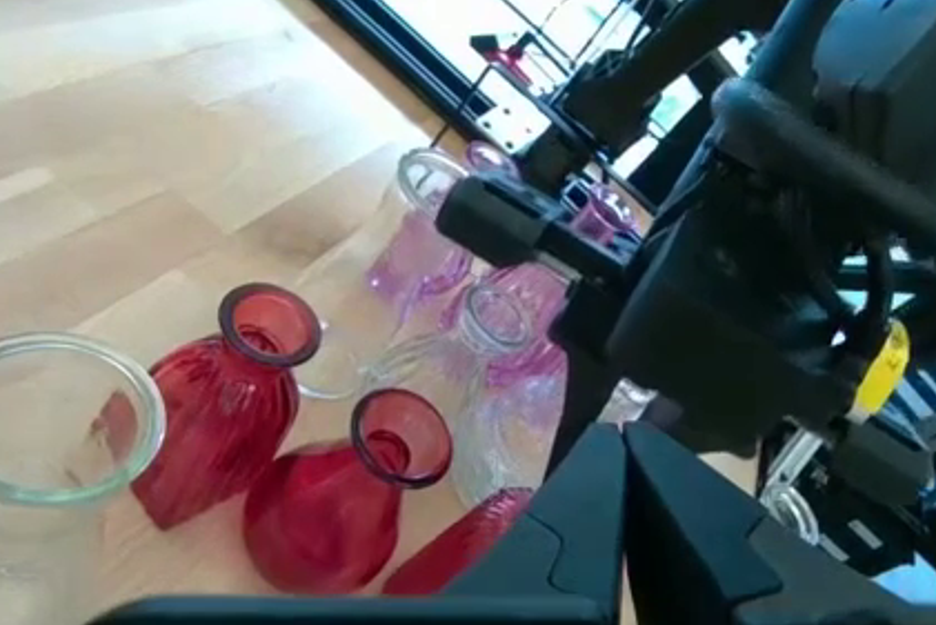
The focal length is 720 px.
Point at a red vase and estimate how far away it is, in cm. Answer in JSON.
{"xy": [223, 377], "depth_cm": 27.0}
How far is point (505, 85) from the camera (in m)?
0.816
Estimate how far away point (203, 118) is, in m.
0.522
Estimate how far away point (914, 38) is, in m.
0.144
